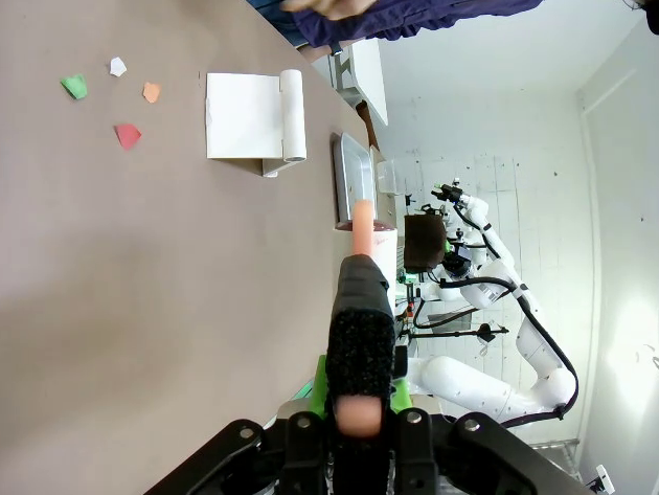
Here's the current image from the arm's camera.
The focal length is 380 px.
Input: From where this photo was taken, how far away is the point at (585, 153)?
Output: 3.27 m.
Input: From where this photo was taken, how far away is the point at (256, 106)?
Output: 0.41 m.
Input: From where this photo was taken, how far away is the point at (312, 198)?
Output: 0.69 m.
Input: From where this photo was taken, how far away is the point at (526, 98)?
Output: 3.46 m.
